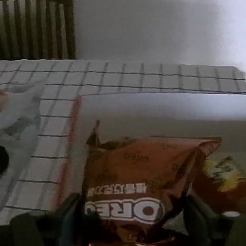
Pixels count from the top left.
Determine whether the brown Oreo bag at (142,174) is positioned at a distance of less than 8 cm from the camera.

Nope

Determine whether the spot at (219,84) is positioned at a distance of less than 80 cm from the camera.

Yep

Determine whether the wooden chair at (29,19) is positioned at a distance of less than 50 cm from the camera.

Nope

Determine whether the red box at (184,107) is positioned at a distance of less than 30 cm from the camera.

Nope

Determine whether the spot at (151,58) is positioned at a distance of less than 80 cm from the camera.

Nope

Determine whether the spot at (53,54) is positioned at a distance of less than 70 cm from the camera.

Nope

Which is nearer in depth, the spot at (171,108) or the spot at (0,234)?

The spot at (0,234)

